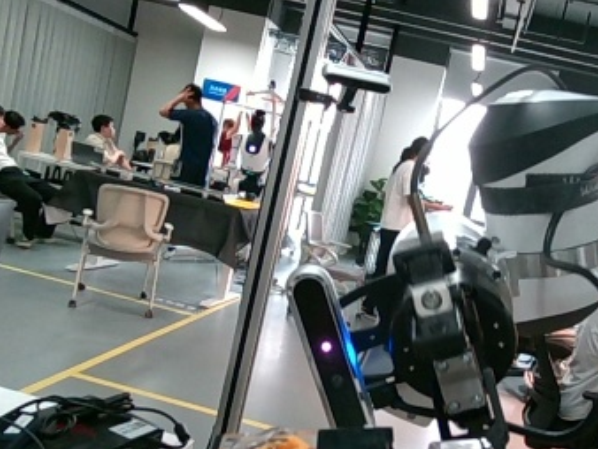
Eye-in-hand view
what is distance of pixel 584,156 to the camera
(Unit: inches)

18.3

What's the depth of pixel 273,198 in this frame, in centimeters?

124.8

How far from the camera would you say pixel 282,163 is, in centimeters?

123.2

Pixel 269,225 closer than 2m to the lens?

Yes

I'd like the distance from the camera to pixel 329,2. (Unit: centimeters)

119.6

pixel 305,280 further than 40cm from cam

No

